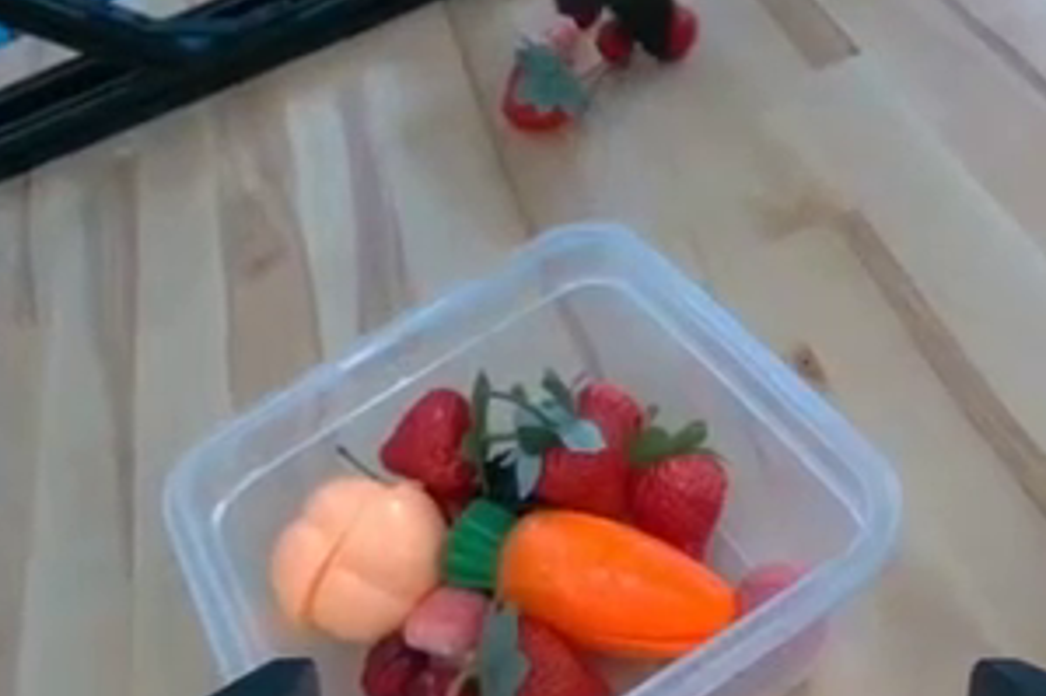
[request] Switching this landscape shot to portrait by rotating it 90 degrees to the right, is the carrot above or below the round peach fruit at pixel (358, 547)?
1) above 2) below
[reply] 2) below
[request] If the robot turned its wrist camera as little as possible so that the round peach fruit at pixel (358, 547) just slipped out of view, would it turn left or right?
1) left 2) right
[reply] 2) right
